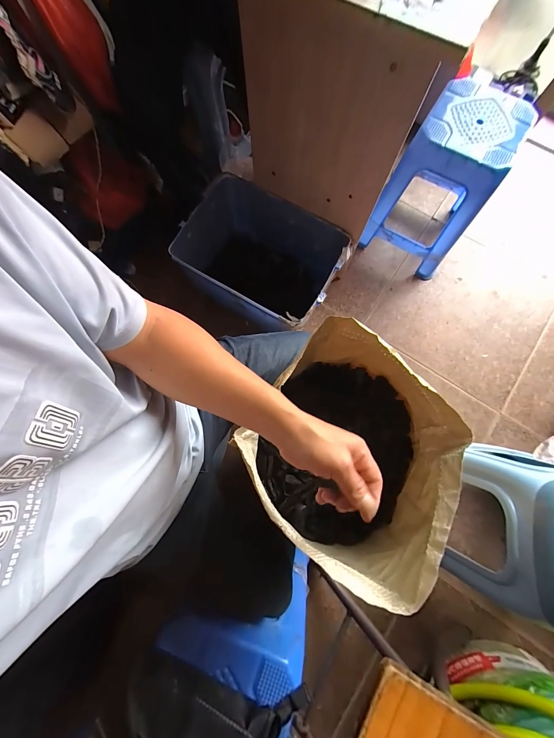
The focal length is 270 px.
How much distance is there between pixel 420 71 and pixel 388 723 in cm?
87.6

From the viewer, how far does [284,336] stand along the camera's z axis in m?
0.609

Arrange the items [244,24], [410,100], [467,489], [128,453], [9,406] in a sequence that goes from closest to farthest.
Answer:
[9,406]
[128,453]
[410,100]
[244,24]
[467,489]

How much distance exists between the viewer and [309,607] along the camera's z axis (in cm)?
95.7

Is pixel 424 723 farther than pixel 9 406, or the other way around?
pixel 424 723

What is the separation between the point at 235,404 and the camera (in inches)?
12.55

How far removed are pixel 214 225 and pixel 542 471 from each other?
1.230 meters

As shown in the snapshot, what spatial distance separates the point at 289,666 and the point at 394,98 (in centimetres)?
108.1

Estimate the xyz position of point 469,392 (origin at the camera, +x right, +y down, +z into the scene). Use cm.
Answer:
(73.0, 8.8, 105.3)

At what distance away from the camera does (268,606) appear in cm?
54.1

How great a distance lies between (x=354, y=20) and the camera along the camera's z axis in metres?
0.456

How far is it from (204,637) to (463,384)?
1.107 meters

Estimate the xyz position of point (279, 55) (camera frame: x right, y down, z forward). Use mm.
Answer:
(5, -742, 635)

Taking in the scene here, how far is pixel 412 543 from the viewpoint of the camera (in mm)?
419

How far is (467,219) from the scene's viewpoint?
35.00 inches

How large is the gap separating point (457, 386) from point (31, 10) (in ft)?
5.107

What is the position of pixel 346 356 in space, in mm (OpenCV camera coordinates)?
(145, -27, 572)

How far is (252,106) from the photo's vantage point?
0.829 m

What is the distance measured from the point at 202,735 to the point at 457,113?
4.839 ft

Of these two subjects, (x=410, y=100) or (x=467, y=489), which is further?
(x=467, y=489)

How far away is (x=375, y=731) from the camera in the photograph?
0.842ft

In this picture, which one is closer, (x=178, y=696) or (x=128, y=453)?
(x=128, y=453)

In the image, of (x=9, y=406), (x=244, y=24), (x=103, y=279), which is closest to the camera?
(x=9, y=406)
